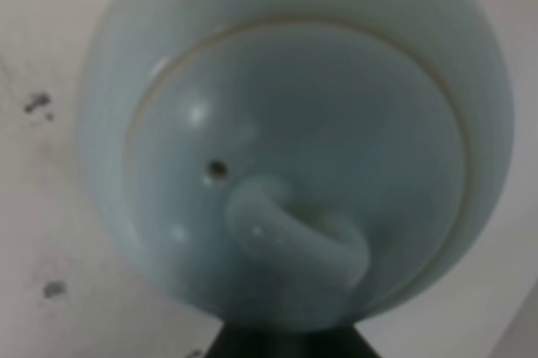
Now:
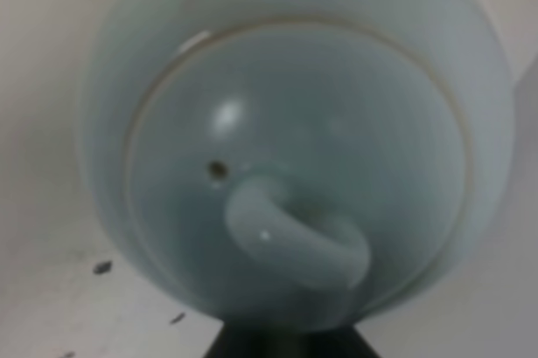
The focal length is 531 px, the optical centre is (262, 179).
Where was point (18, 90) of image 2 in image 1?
[112, 45]
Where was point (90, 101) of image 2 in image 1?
[183, 57]
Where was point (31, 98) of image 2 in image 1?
[125, 54]
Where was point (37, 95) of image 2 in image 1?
[130, 51]
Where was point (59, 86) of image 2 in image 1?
[150, 40]
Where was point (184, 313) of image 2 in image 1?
hidden
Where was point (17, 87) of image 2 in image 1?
[110, 43]
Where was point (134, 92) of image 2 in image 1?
[225, 42]
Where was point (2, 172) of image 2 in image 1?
[107, 138]
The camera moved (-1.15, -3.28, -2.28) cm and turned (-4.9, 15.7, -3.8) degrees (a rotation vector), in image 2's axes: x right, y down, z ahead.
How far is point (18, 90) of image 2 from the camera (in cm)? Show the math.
Same point in image 1: (112, 45)
Lens distortion: small
With the camera's turn undone = (112, 45) rotated by (4.9, -15.7, 3.8) degrees = (-57, -42)
Parallax in y = -42 − 90 = -132 px
Pixels from centre = -42 − 179 = -221 px
Depth = (focal length × move down − pixels from centre × move ahead) / parallax = (531 × (-3.28) − (-221) × (-2.28)) / (-132) = (-1741.68 − 503.88) / (-132) = -2245.56 / (-132) = 17.0 cm
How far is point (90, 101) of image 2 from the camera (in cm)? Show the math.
Same point in image 1: (183, 57)
Lens distortion: small
With the camera's turn undone = (183, 57) rotated by (4.9, -15.7, 3.8) degrees = (31, -15)
Parallax in y = -15 − 101 = -116 px
Pixels from centre = -15 − 179 = -194 px
Depth = (focal length × move down − pixels from centre × move ahead) / parallax = (531 × (-3.28) − (-194) × (-2.28)) / (-116) = (-1741.68 − 442.32) / (-116) = -2184 / (-116) = 18.8 cm
